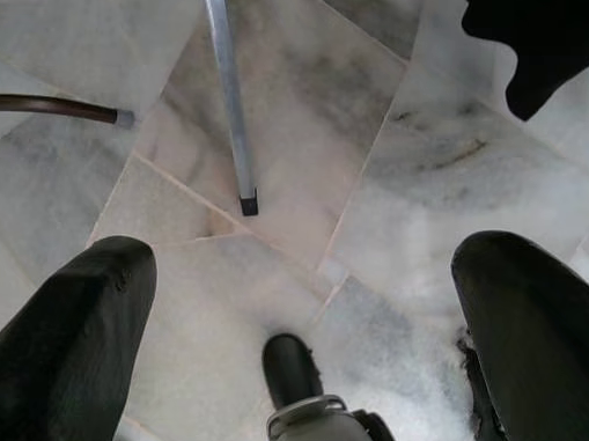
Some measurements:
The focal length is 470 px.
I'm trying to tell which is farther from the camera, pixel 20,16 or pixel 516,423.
Pixel 20,16 lies farther out.
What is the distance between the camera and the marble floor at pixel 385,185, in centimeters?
Around 67 cm.
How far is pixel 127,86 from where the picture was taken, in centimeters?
Roughly 66 cm.
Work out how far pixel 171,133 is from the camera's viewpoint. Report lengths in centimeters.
It's roughly 66 cm from the lens.
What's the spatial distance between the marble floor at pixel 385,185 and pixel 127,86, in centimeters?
The distance is about 39 cm.
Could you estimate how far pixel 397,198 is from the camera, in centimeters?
Roughly 67 cm from the viewpoint.
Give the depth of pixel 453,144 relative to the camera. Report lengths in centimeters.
About 68 cm.
